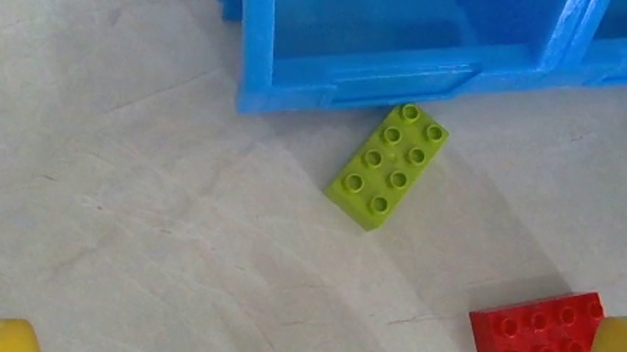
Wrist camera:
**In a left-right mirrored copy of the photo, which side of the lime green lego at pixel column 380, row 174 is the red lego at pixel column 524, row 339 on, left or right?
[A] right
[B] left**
[B] left

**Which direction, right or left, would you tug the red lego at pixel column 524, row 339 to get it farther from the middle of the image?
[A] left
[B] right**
[B] right

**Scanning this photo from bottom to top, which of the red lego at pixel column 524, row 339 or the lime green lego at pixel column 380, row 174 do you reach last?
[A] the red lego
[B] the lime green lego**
[B] the lime green lego

